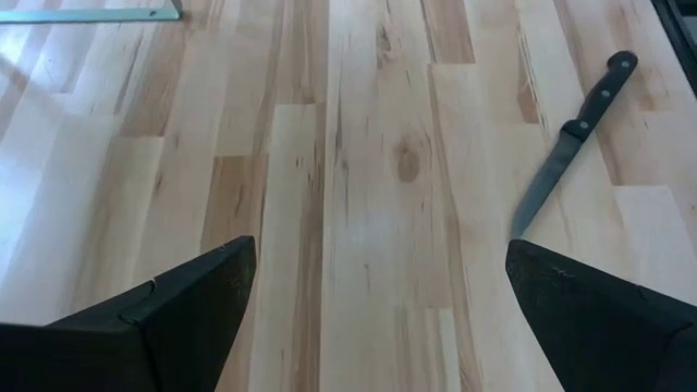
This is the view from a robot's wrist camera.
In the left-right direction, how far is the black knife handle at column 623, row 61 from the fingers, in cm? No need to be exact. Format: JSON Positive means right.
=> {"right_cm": 22}
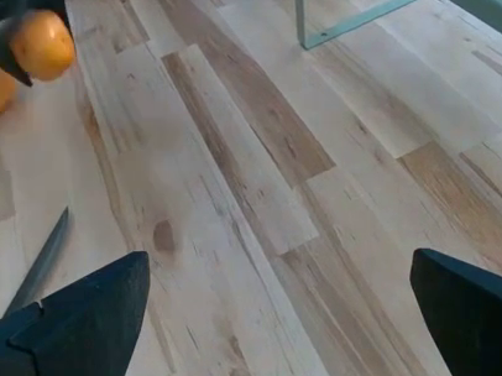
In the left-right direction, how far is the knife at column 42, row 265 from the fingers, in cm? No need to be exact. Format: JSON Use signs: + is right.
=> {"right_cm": -18}
